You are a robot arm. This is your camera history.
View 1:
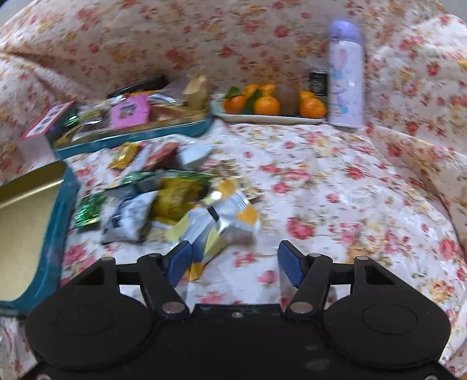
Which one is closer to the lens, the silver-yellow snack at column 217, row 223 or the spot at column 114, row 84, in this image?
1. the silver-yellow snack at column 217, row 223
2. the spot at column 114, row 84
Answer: 1. the silver-yellow snack at column 217, row 223
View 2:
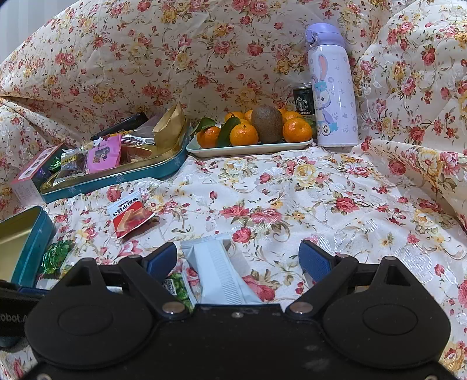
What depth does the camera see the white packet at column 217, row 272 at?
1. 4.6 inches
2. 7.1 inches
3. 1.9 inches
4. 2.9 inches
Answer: 1. 4.6 inches
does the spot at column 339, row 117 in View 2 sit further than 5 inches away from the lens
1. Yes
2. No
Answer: 1. Yes
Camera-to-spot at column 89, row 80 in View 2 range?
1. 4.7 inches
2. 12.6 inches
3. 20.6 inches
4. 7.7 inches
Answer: 2. 12.6 inches
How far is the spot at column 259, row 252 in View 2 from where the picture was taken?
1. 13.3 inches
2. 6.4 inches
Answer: 2. 6.4 inches
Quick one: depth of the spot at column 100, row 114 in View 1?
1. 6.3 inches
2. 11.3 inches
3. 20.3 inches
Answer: 2. 11.3 inches
